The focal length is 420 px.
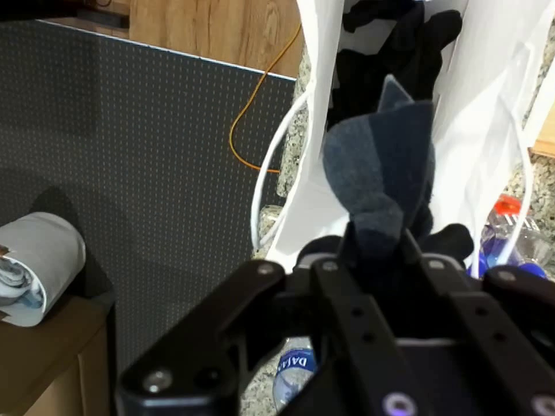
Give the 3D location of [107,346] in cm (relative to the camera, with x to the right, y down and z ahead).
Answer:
(-81.5, 66.9, 208.0)

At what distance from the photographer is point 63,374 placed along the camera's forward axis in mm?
1676

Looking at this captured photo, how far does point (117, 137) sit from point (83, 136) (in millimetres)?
142

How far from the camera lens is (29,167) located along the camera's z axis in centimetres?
179.7

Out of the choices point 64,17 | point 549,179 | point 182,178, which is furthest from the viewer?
point 182,178

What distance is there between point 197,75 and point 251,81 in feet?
0.62

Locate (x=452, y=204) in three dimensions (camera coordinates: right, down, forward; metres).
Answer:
(0.149, -0.003, 0.354)

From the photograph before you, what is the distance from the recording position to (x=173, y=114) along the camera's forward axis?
1559mm

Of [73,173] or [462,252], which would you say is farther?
[73,173]

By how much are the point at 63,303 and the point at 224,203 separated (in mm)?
866

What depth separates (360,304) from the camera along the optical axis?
0.10m

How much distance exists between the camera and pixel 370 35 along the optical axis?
1.714 ft

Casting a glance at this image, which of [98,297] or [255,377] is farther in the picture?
[98,297]

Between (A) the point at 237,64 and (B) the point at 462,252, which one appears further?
(A) the point at 237,64

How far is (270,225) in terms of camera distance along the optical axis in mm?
576

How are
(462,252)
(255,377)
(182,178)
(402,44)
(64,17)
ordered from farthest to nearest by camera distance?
1. (182,178)
2. (64,17)
3. (255,377)
4. (402,44)
5. (462,252)

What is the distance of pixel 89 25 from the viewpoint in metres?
1.49

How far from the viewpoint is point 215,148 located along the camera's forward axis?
1.58m

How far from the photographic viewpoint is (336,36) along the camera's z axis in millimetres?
473

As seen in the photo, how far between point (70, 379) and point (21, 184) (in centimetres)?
83.7

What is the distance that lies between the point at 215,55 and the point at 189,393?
4.869 feet

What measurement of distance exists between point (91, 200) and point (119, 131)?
1.168ft

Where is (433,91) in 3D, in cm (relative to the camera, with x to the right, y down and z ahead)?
(20.2, -15.1, 53.9)
